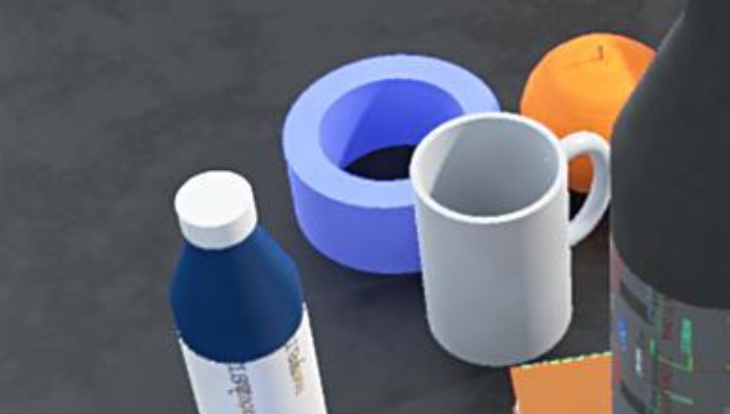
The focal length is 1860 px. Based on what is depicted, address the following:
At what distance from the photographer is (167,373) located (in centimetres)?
91.4

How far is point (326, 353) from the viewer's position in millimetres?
912

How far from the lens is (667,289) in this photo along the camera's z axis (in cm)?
58.2

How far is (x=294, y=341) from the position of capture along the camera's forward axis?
30.95 inches

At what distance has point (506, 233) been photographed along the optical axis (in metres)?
0.829

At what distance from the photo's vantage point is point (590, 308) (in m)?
0.914
